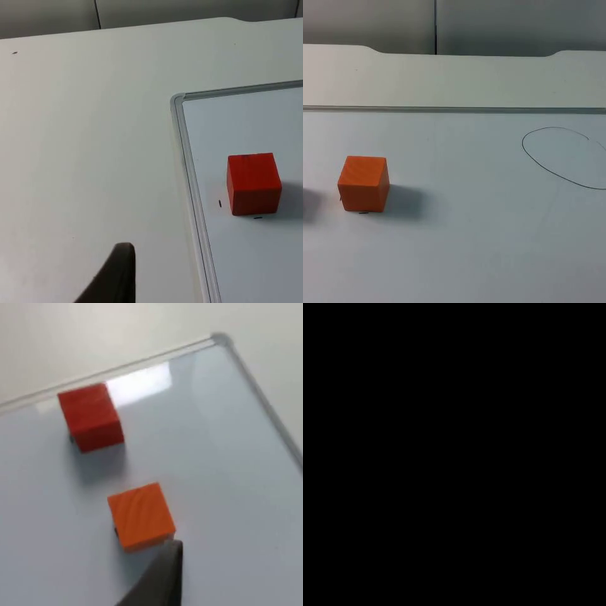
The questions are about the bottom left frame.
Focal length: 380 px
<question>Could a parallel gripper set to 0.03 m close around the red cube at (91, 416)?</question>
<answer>No</answer>
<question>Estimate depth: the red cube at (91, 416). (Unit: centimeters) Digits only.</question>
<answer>37.9</answer>
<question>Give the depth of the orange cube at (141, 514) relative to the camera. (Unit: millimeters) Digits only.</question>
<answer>345</answer>
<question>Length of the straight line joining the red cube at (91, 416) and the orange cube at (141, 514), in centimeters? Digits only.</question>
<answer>11.1</answer>
